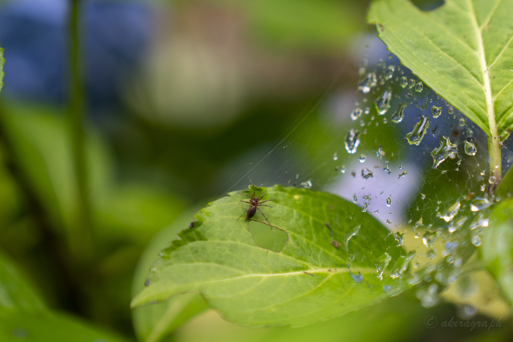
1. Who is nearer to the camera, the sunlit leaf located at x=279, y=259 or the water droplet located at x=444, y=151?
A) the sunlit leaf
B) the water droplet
A
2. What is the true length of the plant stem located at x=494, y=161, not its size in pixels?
1.7 centimeters
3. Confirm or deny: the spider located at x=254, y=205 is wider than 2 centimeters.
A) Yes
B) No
B
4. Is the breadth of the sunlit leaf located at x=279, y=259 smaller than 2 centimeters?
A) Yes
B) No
B
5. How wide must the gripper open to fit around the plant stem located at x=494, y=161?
0.3 centimeters
